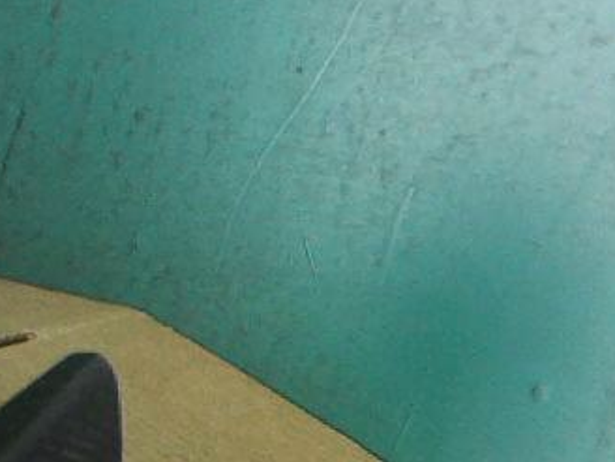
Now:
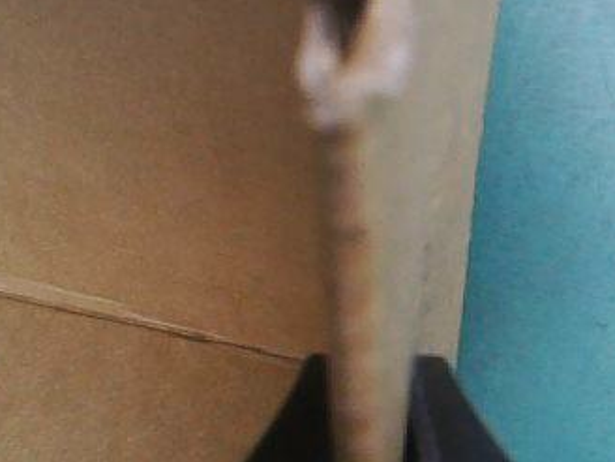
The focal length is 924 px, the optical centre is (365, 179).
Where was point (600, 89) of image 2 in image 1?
[300, 262]
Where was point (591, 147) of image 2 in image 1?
[292, 314]
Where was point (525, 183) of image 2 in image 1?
[236, 344]
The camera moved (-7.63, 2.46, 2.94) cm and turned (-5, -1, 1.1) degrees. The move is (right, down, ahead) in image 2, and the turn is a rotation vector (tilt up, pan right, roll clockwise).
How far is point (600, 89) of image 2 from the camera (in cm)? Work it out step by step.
Same point in image 1: (300, 262)
Lens distortion: small
Corrected for the turn = (300, 262) rotated by (5, 1, -1.1) degrees = (317, 182)
Parallax in x = 317 - 600 = -283 px
Pixels from centre = 317 - 365 = -48 px
Depth = (focal length * move right - pixels from centre * move ahead) / parallax = (924 * (-7.63) - (-48) * 2.94) / (-283) = (-7050.12 - (-141.12)) / (-283) = -6909 / (-283) = 24.4 cm
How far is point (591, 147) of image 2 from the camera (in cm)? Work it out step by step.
Same point in image 1: (292, 314)
Lens distortion: small
Corrected for the turn = (292, 314) rotated by (5, 1, -1.1) degrees = (311, 234)
Parallax in x = 311 - 591 = -280 px
Pixels from centre = 311 - 365 = -54 px
Depth = (focal length * move right - pixels from centre * move ahead) / parallax = (924 * (-7.63) - (-54) * 2.94) / (-280) = (-7050.12 - (-158.76)) / (-280) = -6891.36 / (-280) = 24.6 cm
